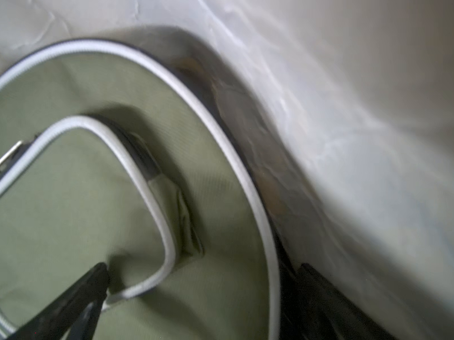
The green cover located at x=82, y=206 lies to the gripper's left.
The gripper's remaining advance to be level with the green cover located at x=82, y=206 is 1.7 cm.
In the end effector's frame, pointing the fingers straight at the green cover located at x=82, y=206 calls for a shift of 6.3 cm to the left and 2.7 cm up.
